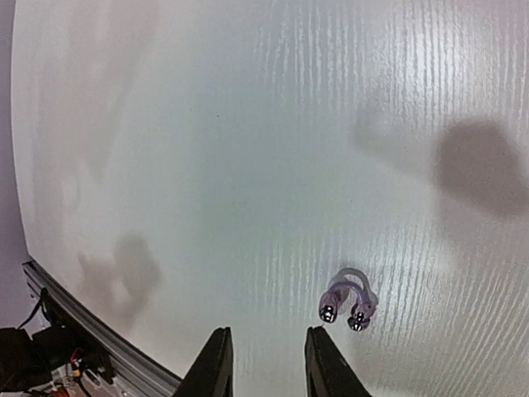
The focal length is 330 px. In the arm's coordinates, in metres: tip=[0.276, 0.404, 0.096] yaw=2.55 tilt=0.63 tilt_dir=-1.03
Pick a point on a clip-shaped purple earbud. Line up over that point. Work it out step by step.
Clip-shaped purple earbud: at (331, 300)
Where the gripper would land: (361, 244)
Gap right in the image: about -0.010 m
Gap up in the image: about -0.031 m
Image right, in the arm's axes = (cos(yaw), sin(yaw)) = (cos(2.55), sin(2.55)) = (-0.830, 0.558)
Image up, in the arm's axes = (-sin(yaw), cos(yaw)) = (-0.558, -0.830)
Move = gap right * image right + gap up * image up = -0.010 * (-0.830, 0.558) + (-0.031) * (-0.558, -0.830) = (0.026, 0.020) m
New position = tip + move = (0.276, 0.404) + (0.026, 0.020) = (0.302, 0.424) m
Length of the move = sqrt(0.026^2 + 0.020^2) = 0.033 m
Lined up before moving (within 0.02 m)? 0.033 >= 0.02, so no
